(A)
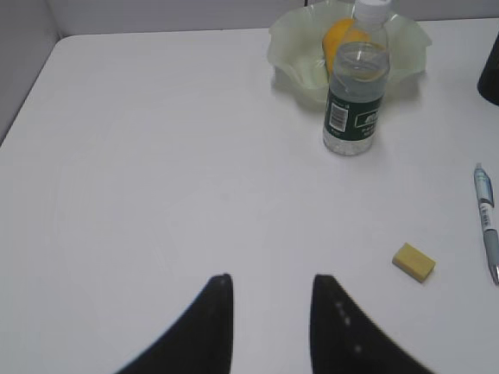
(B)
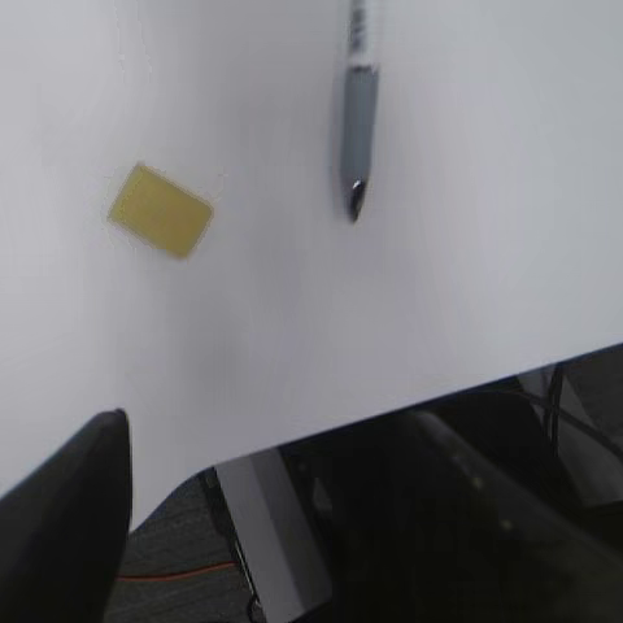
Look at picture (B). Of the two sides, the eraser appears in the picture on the left.
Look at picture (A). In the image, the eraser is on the right.
